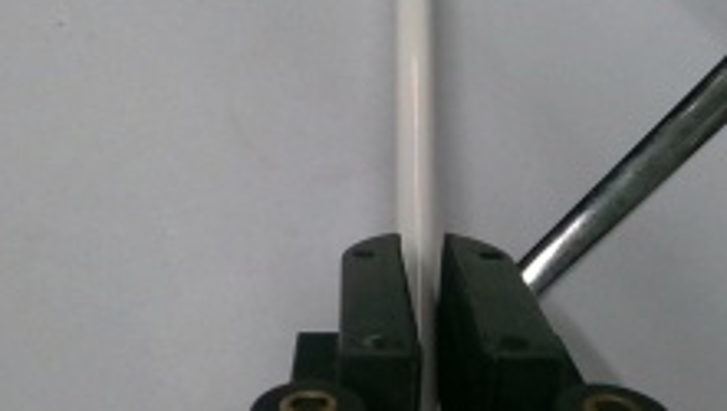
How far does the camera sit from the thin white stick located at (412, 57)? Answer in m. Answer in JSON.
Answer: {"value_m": 0.138}
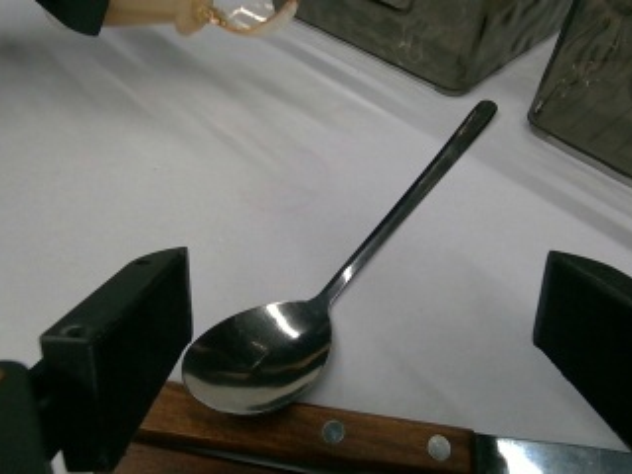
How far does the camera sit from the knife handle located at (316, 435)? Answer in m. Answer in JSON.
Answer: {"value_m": 0.113}
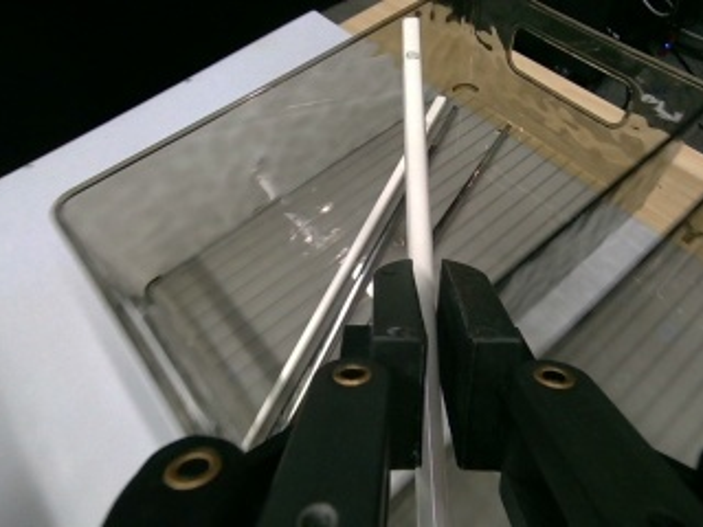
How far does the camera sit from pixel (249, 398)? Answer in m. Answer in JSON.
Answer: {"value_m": 0.233}
